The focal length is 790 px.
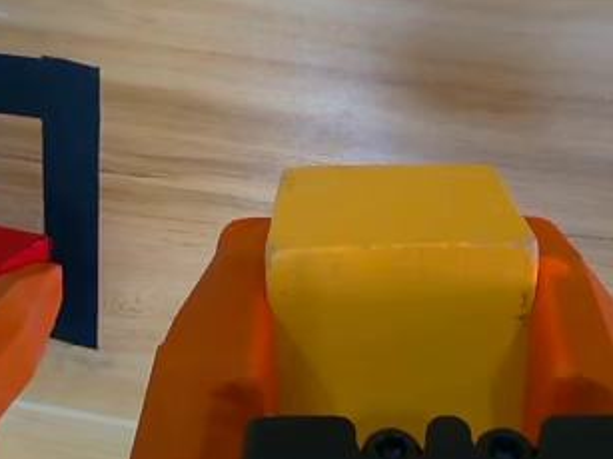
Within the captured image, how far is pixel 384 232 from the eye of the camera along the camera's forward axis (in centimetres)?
11.8

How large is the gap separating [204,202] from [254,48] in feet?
0.176

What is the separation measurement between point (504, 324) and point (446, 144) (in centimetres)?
12.7

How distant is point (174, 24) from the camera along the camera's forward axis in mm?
241

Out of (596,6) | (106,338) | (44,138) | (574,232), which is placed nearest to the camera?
(596,6)

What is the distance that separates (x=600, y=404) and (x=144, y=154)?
0.190m

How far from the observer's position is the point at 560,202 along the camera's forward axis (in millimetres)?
236

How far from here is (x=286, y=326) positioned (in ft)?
0.392

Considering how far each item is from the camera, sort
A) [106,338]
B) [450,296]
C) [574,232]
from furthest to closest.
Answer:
[106,338], [574,232], [450,296]

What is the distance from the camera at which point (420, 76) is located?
0.760 ft

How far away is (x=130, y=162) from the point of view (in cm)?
26.0

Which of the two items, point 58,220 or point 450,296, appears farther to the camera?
point 58,220

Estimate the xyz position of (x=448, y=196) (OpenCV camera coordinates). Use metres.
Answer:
(0.023, -0.005, 0.128)

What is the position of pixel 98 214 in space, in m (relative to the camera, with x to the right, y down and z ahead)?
(-0.070, -0.005, 0.270)

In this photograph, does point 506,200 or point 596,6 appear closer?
point 506,200

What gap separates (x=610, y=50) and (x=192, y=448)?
0.177 meters

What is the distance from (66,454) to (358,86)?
0.182 m

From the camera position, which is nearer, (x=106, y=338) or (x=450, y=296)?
(x=450, y=296)

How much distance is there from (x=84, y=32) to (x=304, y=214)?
0.154 metres

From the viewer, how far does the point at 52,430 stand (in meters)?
0.305

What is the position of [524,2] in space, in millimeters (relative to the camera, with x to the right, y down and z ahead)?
(62, -65, 218)

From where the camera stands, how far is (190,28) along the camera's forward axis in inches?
9.48

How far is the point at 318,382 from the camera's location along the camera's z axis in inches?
4.85
